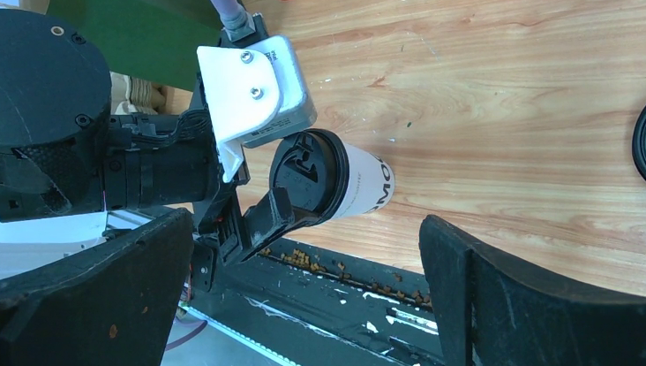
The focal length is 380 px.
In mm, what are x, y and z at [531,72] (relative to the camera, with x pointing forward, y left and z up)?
(339, -189, 100)

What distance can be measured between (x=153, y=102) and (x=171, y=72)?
0.23 metres

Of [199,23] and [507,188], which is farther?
[199,23]

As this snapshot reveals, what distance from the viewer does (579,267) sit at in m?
0.31

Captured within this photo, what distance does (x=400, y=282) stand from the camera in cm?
41.7

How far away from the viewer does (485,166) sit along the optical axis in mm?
360

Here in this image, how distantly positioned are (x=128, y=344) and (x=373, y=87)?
1.279ft

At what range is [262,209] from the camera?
222 mm

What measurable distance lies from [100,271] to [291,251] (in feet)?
1.43

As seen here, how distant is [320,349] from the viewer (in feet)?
1.52

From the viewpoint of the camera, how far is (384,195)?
400 mm

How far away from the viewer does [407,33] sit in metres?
0.42

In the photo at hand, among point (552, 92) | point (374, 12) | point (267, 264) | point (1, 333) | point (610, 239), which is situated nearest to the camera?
point (1, 333)

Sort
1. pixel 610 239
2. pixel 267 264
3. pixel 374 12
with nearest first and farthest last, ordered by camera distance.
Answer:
pixel 610 239 → pixel 374 12 → pixel 267 264

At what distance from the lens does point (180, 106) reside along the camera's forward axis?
693 millimetres

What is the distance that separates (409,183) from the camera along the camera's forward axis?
407 millimetres

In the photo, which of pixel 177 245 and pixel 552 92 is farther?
pixel 552 92

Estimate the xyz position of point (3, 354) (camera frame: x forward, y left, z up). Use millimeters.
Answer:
(62, 52, -28)

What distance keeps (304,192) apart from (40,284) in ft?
0.86

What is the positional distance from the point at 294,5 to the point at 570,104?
1.229 ft

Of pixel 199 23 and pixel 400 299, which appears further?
pixel 199 23

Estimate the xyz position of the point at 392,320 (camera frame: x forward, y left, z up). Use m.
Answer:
(0.411, -0.074, -0.147)

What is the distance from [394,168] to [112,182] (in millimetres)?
291
